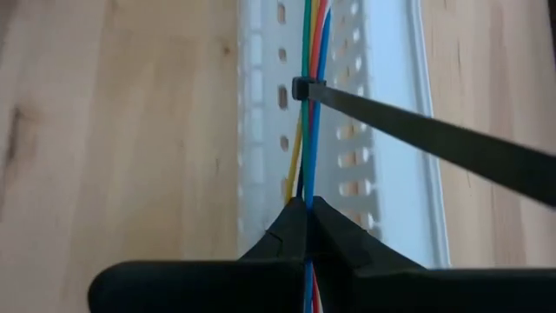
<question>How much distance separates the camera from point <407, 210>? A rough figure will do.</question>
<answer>About 160 mm.</answer>
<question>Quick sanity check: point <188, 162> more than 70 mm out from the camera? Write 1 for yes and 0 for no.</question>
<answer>1</answer>
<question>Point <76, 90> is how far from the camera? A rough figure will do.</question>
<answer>About 122 mm.</answer>
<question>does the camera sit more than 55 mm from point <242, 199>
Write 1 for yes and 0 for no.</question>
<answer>1</answer>
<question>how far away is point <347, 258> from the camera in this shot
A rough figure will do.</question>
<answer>About 63 mm.</answer>
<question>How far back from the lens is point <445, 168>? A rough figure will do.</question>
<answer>About 173 mm.</answer>
